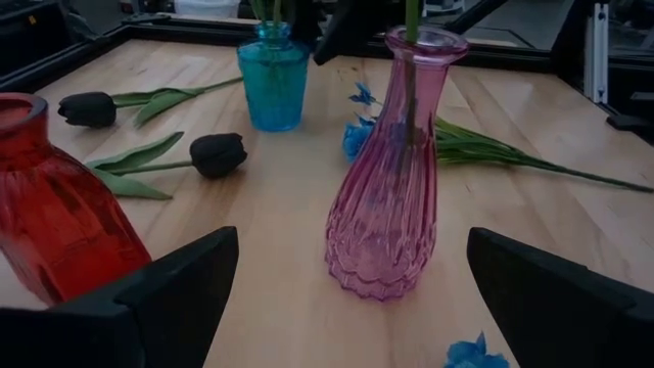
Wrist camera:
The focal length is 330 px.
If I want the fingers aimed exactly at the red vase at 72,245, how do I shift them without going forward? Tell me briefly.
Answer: Translate 5.5 inches left and 1.2 inches down.
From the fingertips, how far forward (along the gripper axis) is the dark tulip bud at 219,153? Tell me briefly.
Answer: Something like 6.4 inches.
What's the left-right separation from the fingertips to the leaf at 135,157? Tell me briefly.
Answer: Looks like 6.8 inches left.
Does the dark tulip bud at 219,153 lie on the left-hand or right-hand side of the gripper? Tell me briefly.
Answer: My answer: left.
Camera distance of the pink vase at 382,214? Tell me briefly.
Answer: 6.8 inches.
